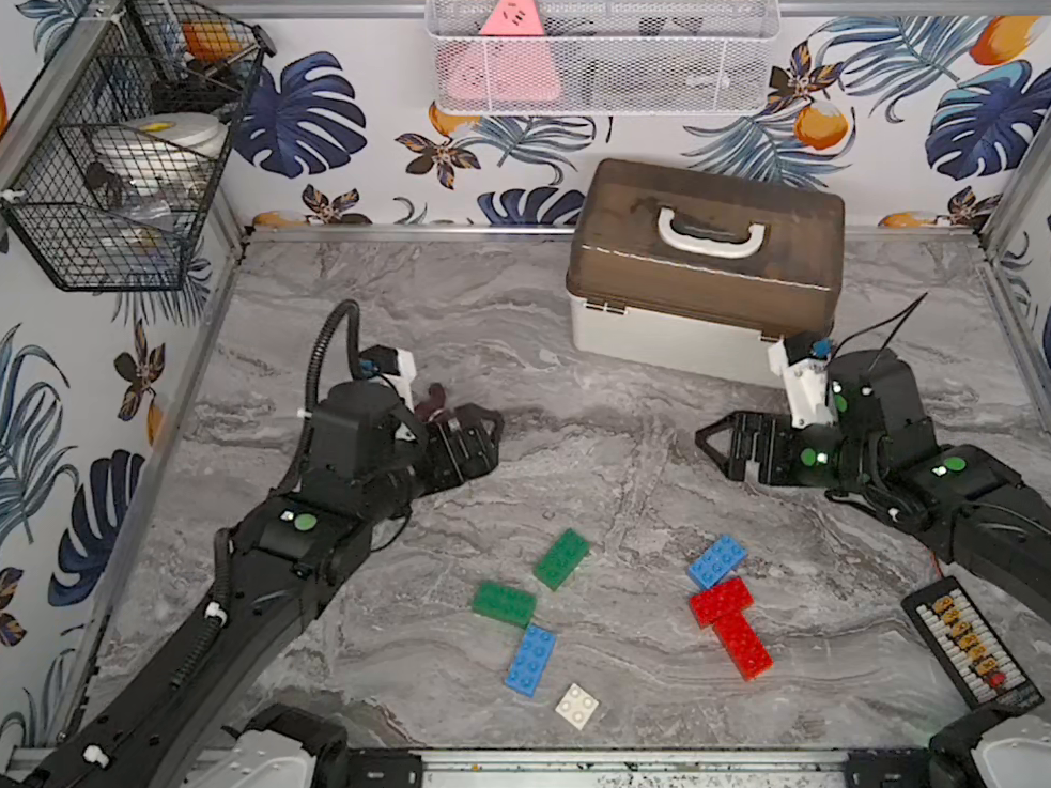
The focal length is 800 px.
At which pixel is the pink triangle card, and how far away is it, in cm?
(500, 64), 89.0 cm
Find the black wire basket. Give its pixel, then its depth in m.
(110, 175), 0.838 m
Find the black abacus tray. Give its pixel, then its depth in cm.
(951, 620), 85.0 cm
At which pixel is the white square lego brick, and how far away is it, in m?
(577, 706), 0.801 m
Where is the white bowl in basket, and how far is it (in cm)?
(204, 132), 85.1 cm
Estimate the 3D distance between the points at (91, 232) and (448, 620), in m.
0.561
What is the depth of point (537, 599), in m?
0.884
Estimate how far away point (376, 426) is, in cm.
62.8
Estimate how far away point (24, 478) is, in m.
0.803
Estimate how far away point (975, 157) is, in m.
1.170
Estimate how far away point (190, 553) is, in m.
0.917
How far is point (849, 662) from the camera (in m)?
0.849
